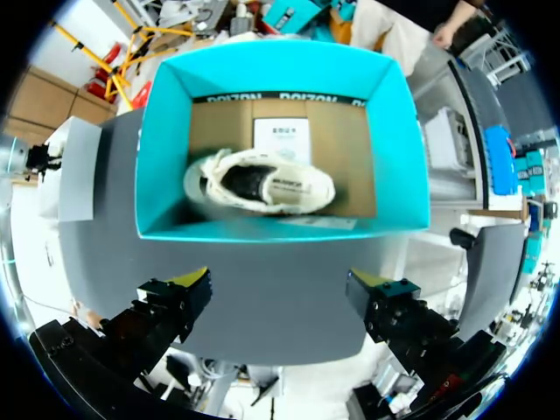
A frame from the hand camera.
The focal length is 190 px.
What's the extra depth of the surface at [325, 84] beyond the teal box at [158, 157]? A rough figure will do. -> Along the optical axis, the surface at [325, 84] is offset behind the teal box at [158, 157] by 5 cm.
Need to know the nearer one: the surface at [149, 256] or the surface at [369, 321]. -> The surface at [149, 256] and the surface at [369, 321] differ in depth, and the closer of them is the surface at [369, 321].
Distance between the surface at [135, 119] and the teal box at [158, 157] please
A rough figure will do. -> The Euclidean distance from the surface at [135, 119] to the teal box at [158, 157] measures 28 cm.
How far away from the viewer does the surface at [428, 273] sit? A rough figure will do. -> From the viewpoint of this photo, the surface at [428, 273] is 36 cm away.
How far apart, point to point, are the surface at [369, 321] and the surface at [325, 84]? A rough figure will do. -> distance from the surface at [369, 321] to the surface at [325, 84] is roughly 36 cm
